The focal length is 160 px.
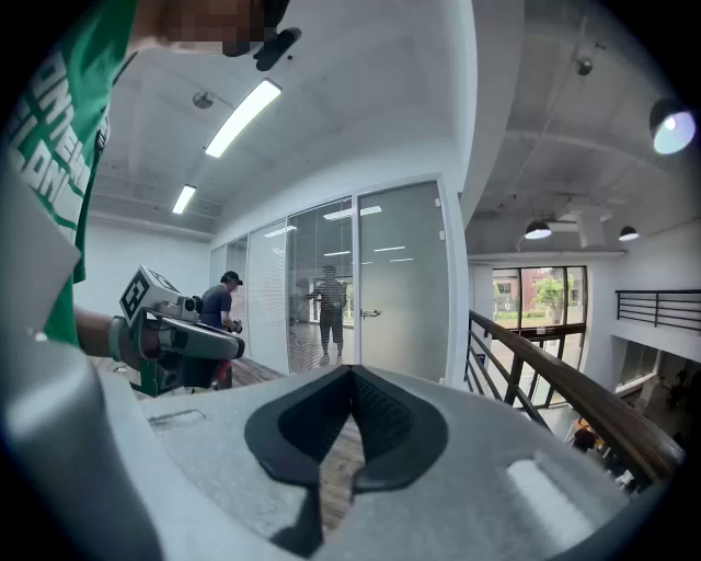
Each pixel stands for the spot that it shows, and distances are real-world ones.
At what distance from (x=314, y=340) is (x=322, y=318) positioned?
0.322 meters

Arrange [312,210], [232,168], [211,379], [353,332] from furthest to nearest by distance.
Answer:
[232,168]
[312,210]
[353,332]
[211,379]

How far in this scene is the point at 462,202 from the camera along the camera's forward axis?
1.438 metres

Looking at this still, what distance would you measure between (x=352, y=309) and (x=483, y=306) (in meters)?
3.879

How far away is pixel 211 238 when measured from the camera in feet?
12.508

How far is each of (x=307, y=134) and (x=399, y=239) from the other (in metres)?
2.258

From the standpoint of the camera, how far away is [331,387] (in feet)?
0.279

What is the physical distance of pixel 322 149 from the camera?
2102 mm

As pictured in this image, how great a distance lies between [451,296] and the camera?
133.1 centimetres

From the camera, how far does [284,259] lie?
7.527ft

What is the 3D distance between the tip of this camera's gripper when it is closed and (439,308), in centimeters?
154.5

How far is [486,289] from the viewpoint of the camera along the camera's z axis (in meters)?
3.595

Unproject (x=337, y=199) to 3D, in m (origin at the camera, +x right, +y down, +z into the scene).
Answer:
(-0.159, -0.993, 1.919)

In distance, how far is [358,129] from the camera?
1.840 meters

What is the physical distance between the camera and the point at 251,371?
2.206 meters

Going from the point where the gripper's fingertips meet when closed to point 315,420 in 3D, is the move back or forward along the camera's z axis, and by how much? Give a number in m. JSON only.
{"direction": "back", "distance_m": 0.036}

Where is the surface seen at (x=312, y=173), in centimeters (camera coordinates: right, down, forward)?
(-55.5, -155.9, 214.4)

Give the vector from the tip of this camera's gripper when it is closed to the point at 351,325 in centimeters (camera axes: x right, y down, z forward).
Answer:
(0.9, 44.4, 167.3)

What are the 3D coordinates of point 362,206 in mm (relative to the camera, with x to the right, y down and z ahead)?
(128, -852, 1810)

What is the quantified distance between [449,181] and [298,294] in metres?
2.172

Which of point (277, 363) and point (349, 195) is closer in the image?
point (349, 195)

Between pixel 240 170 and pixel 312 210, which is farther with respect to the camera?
pixel 240 170

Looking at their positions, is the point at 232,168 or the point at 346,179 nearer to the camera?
the point at 346,179

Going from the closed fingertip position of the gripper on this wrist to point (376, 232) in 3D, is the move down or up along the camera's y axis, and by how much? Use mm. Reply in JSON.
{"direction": "up", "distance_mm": 565}

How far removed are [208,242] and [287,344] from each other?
4.138 meters

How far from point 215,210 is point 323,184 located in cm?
378.9

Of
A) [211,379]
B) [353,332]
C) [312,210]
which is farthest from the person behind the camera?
[312,210]
